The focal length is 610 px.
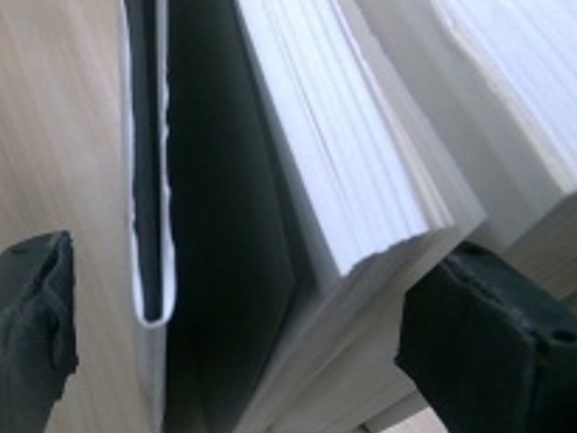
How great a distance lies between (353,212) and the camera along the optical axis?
0.102 meters

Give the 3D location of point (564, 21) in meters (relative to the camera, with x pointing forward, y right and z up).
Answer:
(0.119, 0.048, 0.035)

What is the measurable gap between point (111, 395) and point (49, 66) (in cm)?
18.9

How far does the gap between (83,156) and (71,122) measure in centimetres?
2.3

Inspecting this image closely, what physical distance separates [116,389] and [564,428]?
213mm

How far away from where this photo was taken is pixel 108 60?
339mm

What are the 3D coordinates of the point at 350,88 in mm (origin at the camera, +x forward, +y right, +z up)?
(116, 11, 23)

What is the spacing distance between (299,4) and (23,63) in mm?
259

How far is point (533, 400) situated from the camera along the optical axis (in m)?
0.078

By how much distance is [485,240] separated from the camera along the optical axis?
3.74 inches

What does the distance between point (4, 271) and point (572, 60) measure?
100mm

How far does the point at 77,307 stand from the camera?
0.884 ft

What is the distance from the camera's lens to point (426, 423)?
10.71 inches

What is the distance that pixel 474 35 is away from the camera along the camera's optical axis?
0.115 m

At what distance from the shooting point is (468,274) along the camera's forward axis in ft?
0.298

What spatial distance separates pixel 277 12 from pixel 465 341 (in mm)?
71

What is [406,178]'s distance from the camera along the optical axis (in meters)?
0.107

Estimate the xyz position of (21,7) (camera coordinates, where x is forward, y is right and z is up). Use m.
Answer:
(0.349, -0.160, 0.126)
